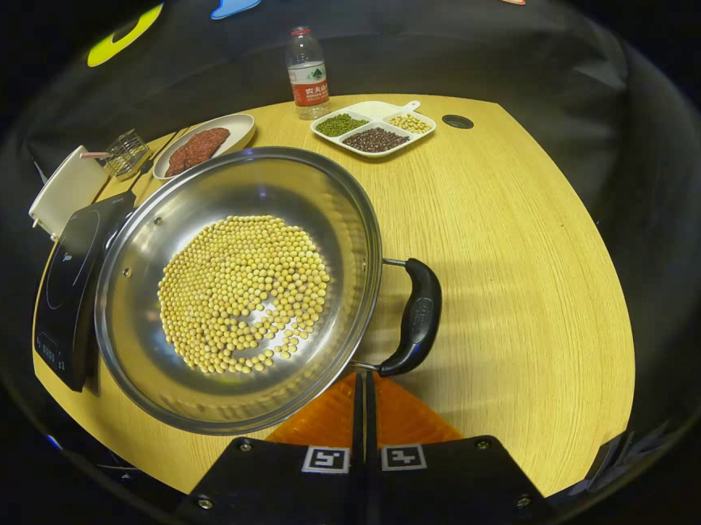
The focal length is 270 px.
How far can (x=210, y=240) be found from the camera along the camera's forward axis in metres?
0.252

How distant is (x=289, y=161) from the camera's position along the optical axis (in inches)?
9.07

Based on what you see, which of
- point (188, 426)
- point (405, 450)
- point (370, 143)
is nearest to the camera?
point (405, 450)

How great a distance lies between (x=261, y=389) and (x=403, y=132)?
375mm

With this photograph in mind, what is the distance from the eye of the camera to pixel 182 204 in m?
0.248

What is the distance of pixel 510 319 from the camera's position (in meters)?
0.190

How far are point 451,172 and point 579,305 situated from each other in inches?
8.98

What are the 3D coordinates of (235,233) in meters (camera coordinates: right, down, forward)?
(-0.118, -0.034, 0.253)

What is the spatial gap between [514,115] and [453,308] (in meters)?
0.571

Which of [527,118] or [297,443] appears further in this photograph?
[527,118]

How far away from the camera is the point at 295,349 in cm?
18.9

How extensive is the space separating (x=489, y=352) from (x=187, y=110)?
77.1 centimetres

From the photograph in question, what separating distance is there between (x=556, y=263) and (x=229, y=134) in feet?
1.830

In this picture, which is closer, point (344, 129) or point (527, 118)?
point (344, 129)

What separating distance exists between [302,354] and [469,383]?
0.131 m

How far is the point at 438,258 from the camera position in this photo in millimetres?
230

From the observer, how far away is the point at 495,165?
0.967 feet

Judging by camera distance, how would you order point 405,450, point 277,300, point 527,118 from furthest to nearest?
1. point 527,118
2. point 277,300
3. point 405,450

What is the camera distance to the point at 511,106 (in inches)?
16.02

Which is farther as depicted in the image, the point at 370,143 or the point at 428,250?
the point at 370,143

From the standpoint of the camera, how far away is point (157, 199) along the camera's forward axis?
0.231m

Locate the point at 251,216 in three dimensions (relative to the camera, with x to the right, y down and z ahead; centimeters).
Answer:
(-10.5, -5.6, 26.1)

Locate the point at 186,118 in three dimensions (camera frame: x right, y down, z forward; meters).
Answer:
(-0.415, -0.420, 0.466)
